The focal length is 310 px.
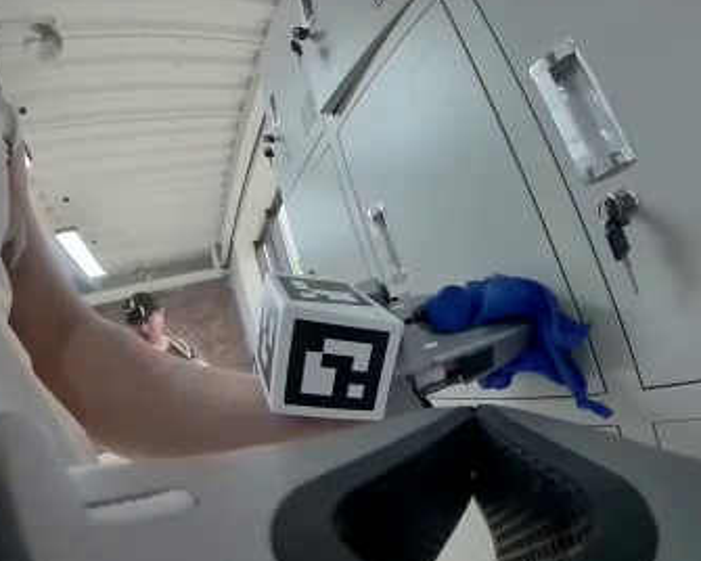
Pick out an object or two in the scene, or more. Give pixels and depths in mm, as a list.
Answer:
- cloth (505, 308): 221 mm

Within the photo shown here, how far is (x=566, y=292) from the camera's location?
20.4cm

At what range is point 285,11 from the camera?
2.042 feet

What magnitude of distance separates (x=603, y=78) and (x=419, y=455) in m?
0.240

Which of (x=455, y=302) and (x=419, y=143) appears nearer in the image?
(x=455, y=302)

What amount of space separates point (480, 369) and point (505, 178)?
0.514 ft

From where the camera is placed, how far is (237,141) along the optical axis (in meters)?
2.797

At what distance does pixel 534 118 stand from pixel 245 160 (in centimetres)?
306.4

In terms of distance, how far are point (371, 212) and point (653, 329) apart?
35.6 cm

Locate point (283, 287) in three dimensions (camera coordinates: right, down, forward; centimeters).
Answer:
(-3.8, 0.4, 19.1)

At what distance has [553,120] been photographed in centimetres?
18.0

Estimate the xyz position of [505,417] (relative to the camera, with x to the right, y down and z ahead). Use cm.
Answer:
(4.5, 4.4, 8.6)

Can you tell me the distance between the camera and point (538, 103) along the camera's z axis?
7.35 inches

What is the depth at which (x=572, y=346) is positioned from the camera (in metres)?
0.194

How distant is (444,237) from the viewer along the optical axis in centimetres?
31.4

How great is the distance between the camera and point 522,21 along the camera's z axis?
0.178 m

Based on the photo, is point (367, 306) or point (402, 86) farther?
point (402, 86)

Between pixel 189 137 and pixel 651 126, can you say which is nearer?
pixel 651 126
